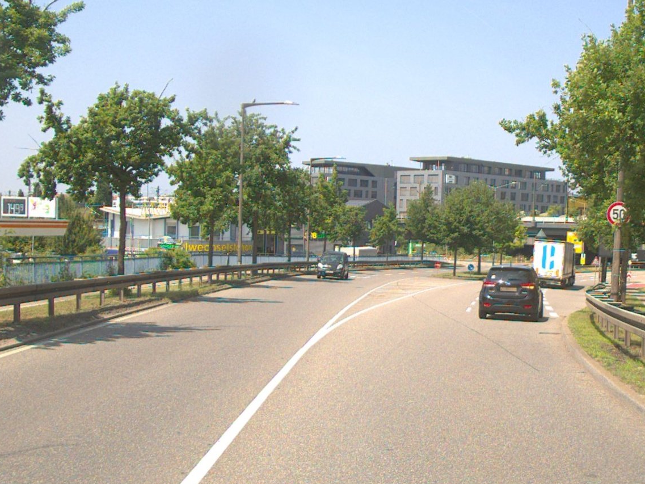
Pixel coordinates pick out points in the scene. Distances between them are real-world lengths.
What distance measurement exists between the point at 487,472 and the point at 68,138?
21.5 meters

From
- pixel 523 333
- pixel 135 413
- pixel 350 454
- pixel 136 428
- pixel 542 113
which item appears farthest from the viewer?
pixel 542 113

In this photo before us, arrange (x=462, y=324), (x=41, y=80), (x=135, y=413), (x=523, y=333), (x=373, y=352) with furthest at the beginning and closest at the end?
(x=462, y=324)
(x=523, y=333)
(x=41, y=80)
(x=373, y=352)
(x=135, y=413)

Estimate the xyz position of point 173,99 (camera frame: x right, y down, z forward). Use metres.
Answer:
(-4.62, -4.22, 29.00)

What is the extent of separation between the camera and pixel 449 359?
1470 cm

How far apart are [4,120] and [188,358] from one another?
577 cm

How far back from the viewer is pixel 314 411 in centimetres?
934

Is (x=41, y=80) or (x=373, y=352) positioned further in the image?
(x=41, y=80)

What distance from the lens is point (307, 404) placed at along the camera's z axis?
9.75 meters

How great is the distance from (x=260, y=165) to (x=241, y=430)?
44.9m

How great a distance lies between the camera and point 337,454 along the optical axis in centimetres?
723

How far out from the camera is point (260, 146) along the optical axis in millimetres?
52555

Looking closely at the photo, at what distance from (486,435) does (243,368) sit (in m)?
5.13

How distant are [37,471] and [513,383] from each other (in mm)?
6921

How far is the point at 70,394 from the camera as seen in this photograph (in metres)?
10.3

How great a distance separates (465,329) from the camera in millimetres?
21332

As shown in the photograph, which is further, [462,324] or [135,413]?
[462,324]

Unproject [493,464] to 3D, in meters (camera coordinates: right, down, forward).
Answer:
(1.32, 1.64, 6.97)

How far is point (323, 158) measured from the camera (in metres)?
71.5

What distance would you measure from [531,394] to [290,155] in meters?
44.3

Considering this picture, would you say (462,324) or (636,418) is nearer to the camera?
(636,418)

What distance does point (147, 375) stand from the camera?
1199 centimetres

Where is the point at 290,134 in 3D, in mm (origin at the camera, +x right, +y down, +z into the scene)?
(-1840, -5864, 53088)
